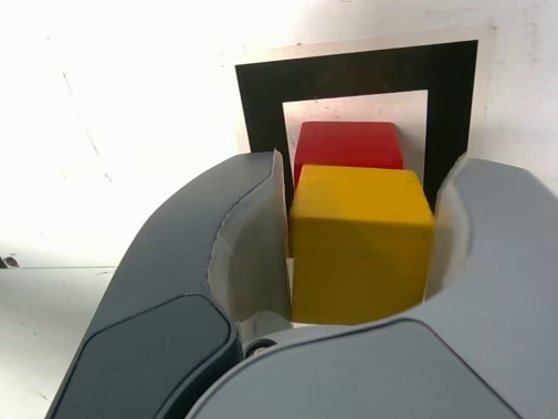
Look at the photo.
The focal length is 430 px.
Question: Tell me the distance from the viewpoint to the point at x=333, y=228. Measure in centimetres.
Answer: 11.7 cm

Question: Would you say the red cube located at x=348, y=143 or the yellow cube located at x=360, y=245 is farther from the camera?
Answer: The red cube

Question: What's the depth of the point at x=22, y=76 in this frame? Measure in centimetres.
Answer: 19.4 cm

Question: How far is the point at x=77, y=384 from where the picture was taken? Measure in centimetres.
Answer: 6.4 cm

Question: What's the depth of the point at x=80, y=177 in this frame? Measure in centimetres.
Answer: 22.3 cm

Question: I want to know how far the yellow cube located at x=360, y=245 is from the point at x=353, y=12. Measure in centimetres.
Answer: 9.7 cm

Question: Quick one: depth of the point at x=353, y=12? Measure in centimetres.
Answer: 16.3 cm

